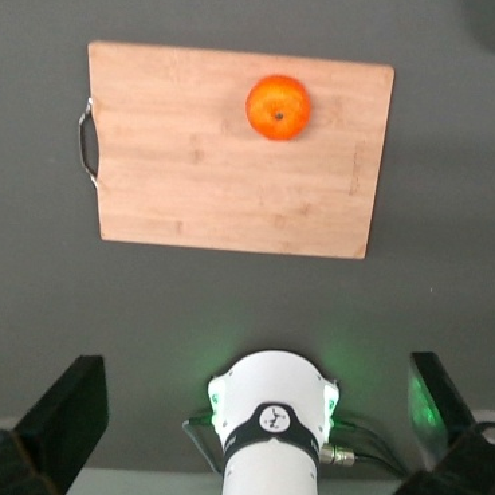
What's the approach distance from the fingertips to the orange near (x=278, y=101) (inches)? 14.5 in
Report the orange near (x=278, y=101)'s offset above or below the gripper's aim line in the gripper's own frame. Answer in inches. up by 4.7 in
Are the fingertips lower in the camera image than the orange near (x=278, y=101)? yes
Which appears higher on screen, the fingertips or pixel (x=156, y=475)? the fingertips
